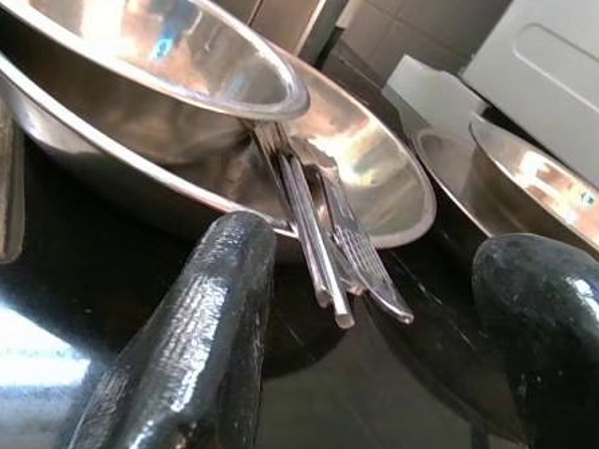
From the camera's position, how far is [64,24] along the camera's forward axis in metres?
0.192

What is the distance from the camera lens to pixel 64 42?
135 mm

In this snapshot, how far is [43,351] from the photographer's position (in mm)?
109

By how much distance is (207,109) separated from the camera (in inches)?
5.93

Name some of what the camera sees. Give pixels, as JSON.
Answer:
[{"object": "utensils", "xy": [327, 235]}]

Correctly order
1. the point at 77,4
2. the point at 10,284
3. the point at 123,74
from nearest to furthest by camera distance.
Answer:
the point at 10,284 → the point at 123,74 → the point at 77,4

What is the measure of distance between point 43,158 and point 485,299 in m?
0.124

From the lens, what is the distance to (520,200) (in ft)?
0.819

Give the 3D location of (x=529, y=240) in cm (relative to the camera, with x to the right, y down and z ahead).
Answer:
(3.6, 0.2, 8.3)

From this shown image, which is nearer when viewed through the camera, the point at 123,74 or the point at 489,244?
the point at 489,244

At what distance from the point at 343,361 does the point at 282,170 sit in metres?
0.059

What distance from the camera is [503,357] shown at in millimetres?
83

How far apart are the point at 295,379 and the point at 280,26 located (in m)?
0.260

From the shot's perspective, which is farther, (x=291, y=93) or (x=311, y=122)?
(x=311, y=122)

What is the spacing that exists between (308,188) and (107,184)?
58 mm

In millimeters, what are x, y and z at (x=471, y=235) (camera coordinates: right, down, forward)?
(77, 4, 243)

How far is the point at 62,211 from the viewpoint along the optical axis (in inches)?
5.51

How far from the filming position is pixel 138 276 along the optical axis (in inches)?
5.35
